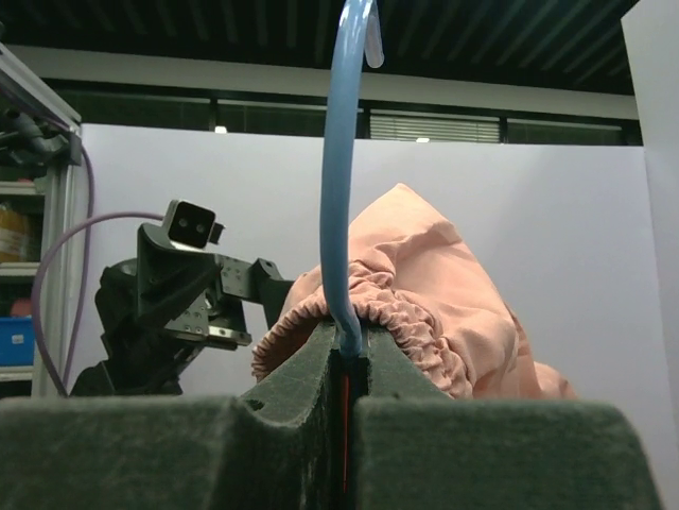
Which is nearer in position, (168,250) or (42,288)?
(168,250)

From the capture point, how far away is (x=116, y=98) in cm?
260.3

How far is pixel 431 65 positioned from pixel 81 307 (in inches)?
96.36

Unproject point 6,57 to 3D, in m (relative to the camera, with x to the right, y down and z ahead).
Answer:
(-0.364, -0.216, 0.530)

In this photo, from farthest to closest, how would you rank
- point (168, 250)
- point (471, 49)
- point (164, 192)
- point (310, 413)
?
point (471, 49) → point (164, 192) → point (168, 250) → point (310, 413)

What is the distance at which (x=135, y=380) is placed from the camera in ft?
1.513

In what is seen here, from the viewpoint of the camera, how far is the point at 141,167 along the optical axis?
2.508ft

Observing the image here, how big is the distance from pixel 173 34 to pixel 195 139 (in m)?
2.141

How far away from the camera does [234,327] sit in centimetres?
43.3

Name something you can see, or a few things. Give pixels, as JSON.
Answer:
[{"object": "shorts", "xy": [432, 287]}, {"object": "hanger", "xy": [333, 192]}]

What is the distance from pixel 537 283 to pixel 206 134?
24.80 inches

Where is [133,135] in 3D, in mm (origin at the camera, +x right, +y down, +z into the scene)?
(-333, -193, 770)

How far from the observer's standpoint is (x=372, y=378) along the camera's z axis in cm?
8.7

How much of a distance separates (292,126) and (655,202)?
2.142 meters

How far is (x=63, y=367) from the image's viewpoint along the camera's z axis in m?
0.683

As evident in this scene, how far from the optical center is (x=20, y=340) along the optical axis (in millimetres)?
1943

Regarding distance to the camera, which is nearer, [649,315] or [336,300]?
[336,300]

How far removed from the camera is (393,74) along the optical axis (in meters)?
2.645
